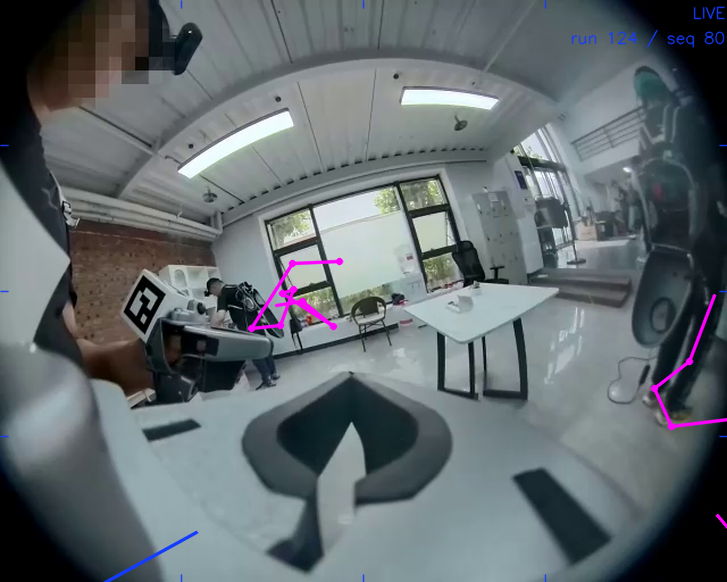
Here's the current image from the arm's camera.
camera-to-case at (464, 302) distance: 88 centimetres
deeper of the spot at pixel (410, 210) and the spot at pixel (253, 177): The spot at pixel (410, 210)
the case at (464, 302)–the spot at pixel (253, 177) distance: 293 centimetres
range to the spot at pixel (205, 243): 250 centimetres
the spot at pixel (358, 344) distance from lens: 269 centimetres
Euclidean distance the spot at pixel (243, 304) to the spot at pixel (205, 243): 189 centimetres
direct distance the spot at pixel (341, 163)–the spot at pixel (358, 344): 298 centimetres
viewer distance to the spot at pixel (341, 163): 241 centimetres
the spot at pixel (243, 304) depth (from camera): 182 centimetres
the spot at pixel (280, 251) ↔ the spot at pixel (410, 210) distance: 259 centimetres
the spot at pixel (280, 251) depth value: 303 centimetres
